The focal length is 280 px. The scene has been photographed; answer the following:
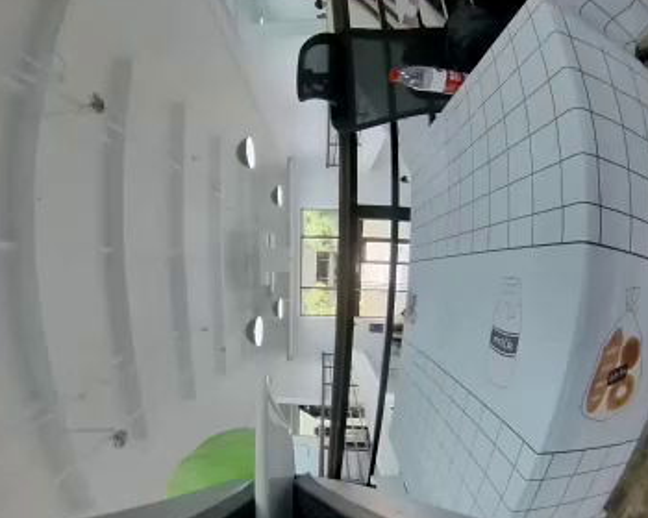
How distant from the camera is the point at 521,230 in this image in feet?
1.494

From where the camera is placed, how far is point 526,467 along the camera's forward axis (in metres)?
0.307

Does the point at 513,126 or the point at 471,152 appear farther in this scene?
the point at 471,152

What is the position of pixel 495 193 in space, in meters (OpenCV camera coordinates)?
(0.341, -0.144, 0.544)

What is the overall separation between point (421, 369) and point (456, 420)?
0.958 feet

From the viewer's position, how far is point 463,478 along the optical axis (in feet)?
1.506

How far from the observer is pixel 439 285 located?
798 mm

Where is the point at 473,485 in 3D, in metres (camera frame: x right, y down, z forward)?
(0.323, 0.430, 0.417)

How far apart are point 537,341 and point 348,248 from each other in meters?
0.866

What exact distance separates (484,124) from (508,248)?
0.283 m

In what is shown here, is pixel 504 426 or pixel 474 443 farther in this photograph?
pixel 474 443

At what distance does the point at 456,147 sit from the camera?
72.4 cm

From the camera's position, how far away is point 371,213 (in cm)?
123.1

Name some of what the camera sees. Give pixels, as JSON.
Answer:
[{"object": "plate", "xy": [271, 494]}, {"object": "vegetable", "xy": [215, 463]}]

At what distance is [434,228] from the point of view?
2.878 feet

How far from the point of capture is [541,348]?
0.361 metres

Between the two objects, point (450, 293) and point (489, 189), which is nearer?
point (489, 189)

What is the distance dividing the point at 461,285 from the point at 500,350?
0.223 m
